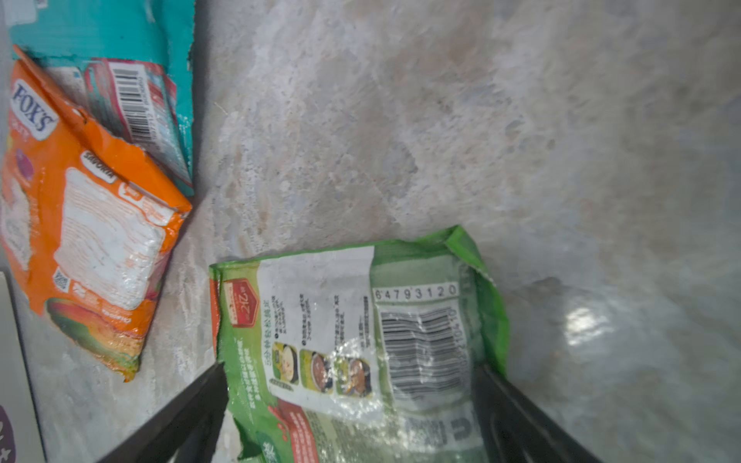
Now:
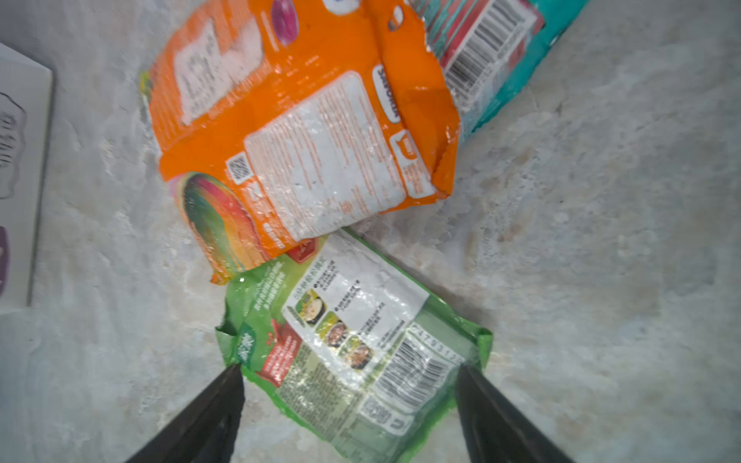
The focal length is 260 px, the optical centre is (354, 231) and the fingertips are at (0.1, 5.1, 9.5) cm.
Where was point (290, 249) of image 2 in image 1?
[138, 321]
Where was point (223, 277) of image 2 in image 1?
[124, 372]
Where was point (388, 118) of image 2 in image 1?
[107, 181]
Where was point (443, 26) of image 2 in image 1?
[109, 108]
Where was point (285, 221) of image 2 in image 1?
[110, 299]
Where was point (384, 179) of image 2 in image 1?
[136, 225]
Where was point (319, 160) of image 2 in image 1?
[100, 240]
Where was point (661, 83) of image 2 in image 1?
[283, 38]
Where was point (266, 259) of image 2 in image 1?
[135, 337]
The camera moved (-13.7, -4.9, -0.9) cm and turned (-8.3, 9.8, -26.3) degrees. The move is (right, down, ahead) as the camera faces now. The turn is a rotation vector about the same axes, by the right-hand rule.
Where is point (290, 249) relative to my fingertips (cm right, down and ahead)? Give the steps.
Same point in image 1: (138, 321)
Lens distortion: small
Without the rotation = (138, 321) rotated by (8.3, -9.8, 26.3) degrees = (41, 162)
Disparity in x = 41 - 290 = -249 px
Pixels from centre = 41 - 354 = -313 px
Depth = (focal length · move right - pixels from centre · move ahead) / disparity = (260 · (-13.7) - (-313) · (-0.9)) / (-249) = (-3562 - 281.7) / (-249) = -3843.7 / (-249) = 15.4 cm
Right of the camera = (x - centre x) · depth / focal length = (290 - 354) · 15.4 / 260 = -3.8 cm
Down from the camera = (y - centre y) · depth / focal length = (249 - 231) · 15.4 / 260 = 1.1 cm
From the fingertips = (right, down, depth) - fingertips = (-3.8, 1.1, 15.4) - (0.1, 5.1, 9.5) = (-3.9, -4.0, 5.9) cm
If I closed now, would that point be between the fingertips? no
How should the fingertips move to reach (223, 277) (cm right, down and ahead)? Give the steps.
Same point in image 1: (124, 372)
Lens distortion: small
Without the rotation = (124, 372) rotated by (8.3, -9.8, 26.3) degrees = (3, 208)
Disparity in x = 3 - 223 = -220 px
Pixels from centre = 3 - 354 = -351 px
Depth = (focal length · move right - pixels from centre · move ahead) / disparity = (260 · (-13.7) - (-351) · (-0.9)) / (-220) = (-3562 - 315.9) / (-220) = -3877.9 / (-220) = 17.6 cm
Right of the camera ≈ -8.8 cm
Down from the camera ≈ 2.9 cm
From the fingertips = (right, down, depth) - fingertips = (-8.8, 2.9, 17.6) - (0.1, 5.1, 9.5) = (-8.9, -2.2, 8.1) cm
If I closed now, would that point be between the fingertips? no
